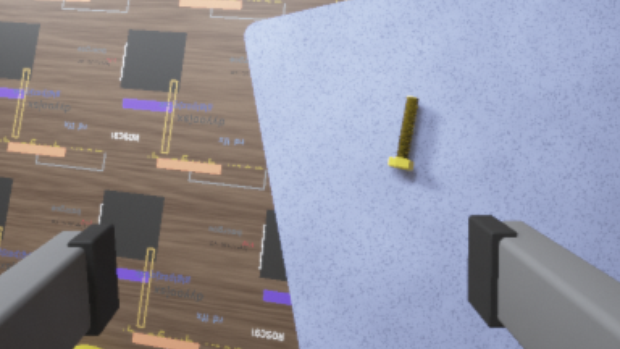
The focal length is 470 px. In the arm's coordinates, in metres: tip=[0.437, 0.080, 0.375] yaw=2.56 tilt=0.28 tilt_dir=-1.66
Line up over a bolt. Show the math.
Bolt: at (406, 136)
Spot straight below the gripper: (333, 210)
Offset right in the picture ≈ 0.065 m
Offset up in the picture ≈ 0.062 m
Picture right, in the arm's axes = (cos(yaw), sin(yaw)) = (cos(2.56), sin(2.56)) = (-0.836, 0.549)
Picture up, in the arm's axes = (-sin(yaw), cos(yaw)) = (-0.549, -0.836)
Move = offset right × picture right + offset up × picture up = 0.065 × (-0.836, 0.549) + 0.062 × (-0.549, -0.836) = (-0.088, -0.016) m
New position = tip + move = (0.437, 0.080) + (-0.088, -0.016) = (0.349, 0.064) m
Length of the move = √((-0.088)² + (-0.016)²) = 0.089 m
Lined up before moving (within 0.02 m)? 0.089 ≥ 0.02, so no
